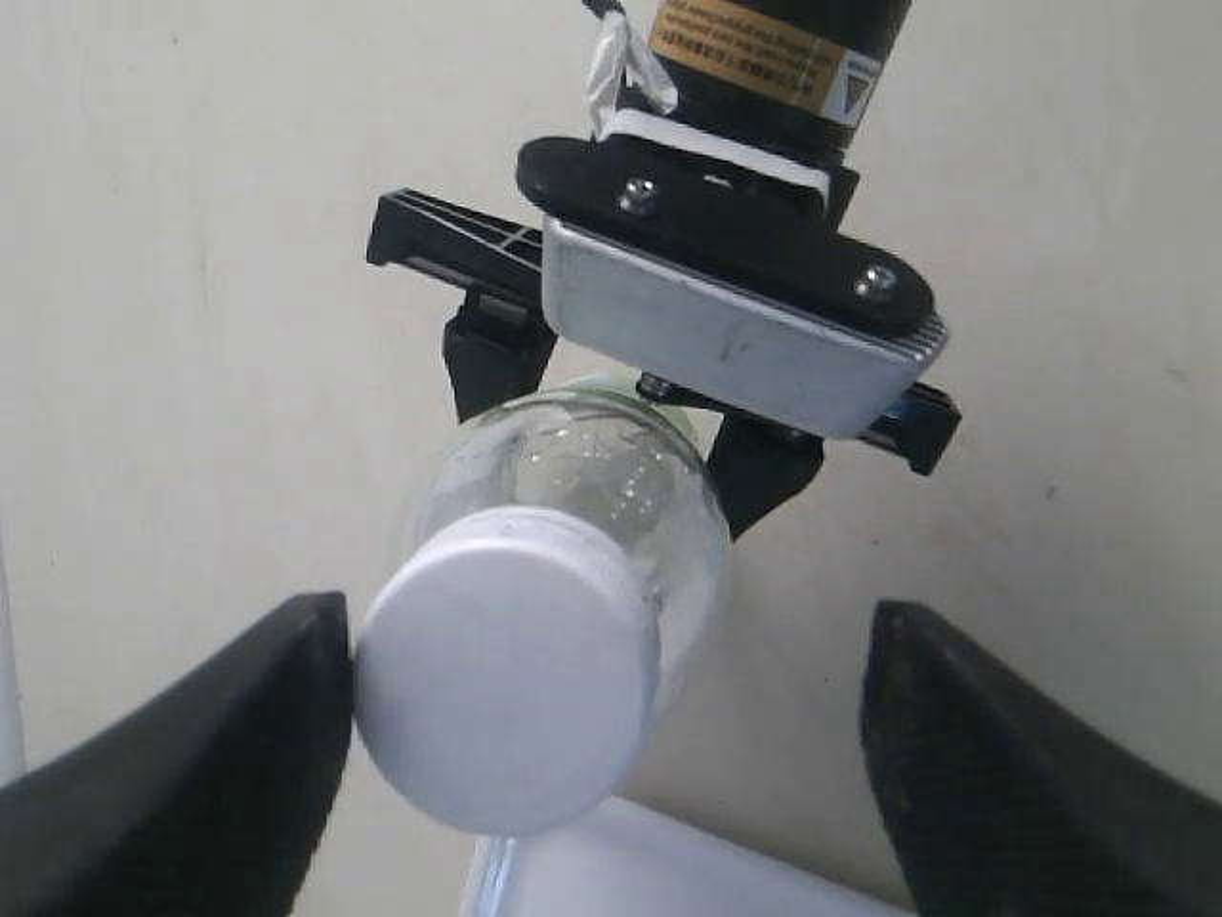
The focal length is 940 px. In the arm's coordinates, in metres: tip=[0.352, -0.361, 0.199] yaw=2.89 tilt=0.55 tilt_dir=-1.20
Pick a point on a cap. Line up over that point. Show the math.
Cap: pixel (506, 669)
Where the gripper would land: (620, 666)
Error right in the picture: about -0.011 m
Error up in the picture: about 0.000 m
Picture right, in the arm's axes = (cos(yaw), sin(yaw)) = (cos(2.89), sin(2.89)) = (-0.969, 0.249)
Picture up, in the arm's axes = (-sin(yaw), cos(yaw)) = (-0.249, -0.969)
Move = error right * picture right + error up * picture up = -0.011 * (-0.969, 0.249) + 0.000 * (-0.249, -0.969) = (0.011, -0.003) m
Target = tip + move = (0.352, -0.361) + (0.011, -0.003) = (0.363, -0.364) m
Length of the move = sqrt(0.011^2 + (-0.003)^2) = 0.011 m
Lined up before the move (within 0.02 m)? 0.011 < 0.02, so yes
